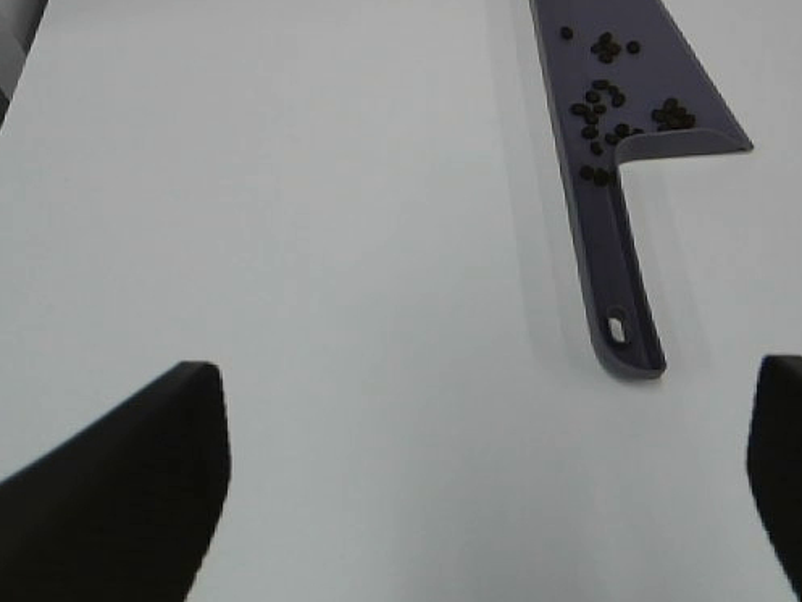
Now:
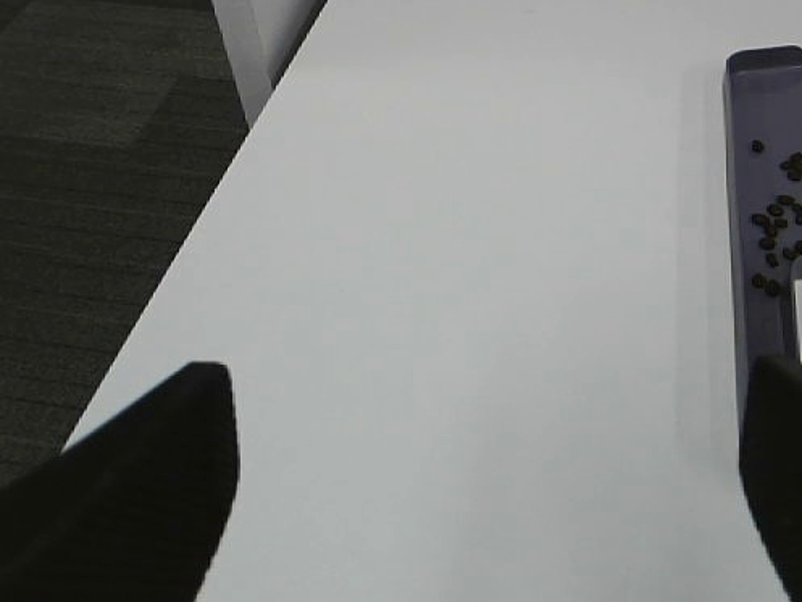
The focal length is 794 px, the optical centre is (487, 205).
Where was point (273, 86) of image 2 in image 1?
[26, 49]
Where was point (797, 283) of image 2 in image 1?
[622, 166]
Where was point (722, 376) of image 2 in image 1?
[565, 275]
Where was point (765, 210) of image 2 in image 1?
[583, 99]
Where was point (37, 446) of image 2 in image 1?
out of view
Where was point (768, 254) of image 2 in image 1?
[592, 143]
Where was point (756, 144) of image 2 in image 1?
[564, 31]
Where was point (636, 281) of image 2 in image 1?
[468, 196]
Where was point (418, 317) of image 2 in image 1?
[245, 282]
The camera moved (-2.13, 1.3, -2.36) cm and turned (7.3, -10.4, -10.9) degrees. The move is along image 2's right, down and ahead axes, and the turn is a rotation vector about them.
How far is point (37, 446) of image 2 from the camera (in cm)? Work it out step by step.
In image 1: out of view, so can't triangulate
Estimated depth ≈ 107.1 cm
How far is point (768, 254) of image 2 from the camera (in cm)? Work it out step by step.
In image 1: (592, 143)
Lens distortion: small
Without the rotation = (592, 143) rotated by (-7.3, 10.4, 10.9) degrees = (744, 280)
Shift in y = 280 - 254 = 26 px
Pixels from centre = 280 - 205 = 75 px
Depth = (focal length · move down - pixels from centre · move ahead) / shift = (794 · 1.3 - 75 · (-2.36)) / 26 = (1032.2 - (-177)) / 26 = 1209.2 / 26 = 46.5 cm
